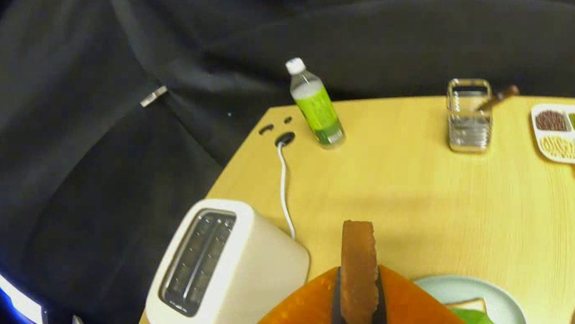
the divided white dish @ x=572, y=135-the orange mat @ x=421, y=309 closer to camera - The orange mat
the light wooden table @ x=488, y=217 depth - 29.8 cm
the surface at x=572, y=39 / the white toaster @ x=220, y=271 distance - 76.6 cm
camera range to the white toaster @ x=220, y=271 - 24.1 cm
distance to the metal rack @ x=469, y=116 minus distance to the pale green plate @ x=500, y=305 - 15.9 cm
